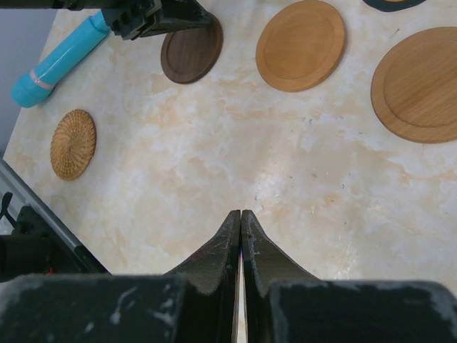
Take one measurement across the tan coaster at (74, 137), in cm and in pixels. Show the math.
Real size ~ 10.5 cm
Opposite edges: (62, 178), (84, 111)
Apparent size = sqrt((84 - 62)**2 + (178 - 111)**2) = 71 px
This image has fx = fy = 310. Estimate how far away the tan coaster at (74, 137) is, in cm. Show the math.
Depth = focal length * real size / apparent size = 310 * 10.5 / 71 = 45.8 cm
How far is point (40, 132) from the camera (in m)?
0.517
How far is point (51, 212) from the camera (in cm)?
47.3
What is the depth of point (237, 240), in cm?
10.4
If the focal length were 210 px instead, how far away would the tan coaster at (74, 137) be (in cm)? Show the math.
Depth = focal length * real size / apparent size = 210 * 10.5 / 71 = 31.1 cm
